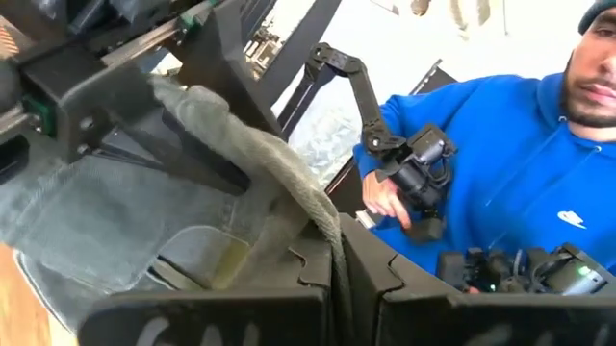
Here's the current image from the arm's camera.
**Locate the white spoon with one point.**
No white spoon visible

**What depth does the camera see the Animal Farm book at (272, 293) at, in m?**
Not found

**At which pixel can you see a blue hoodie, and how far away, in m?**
(491, 164), 0.691 meters

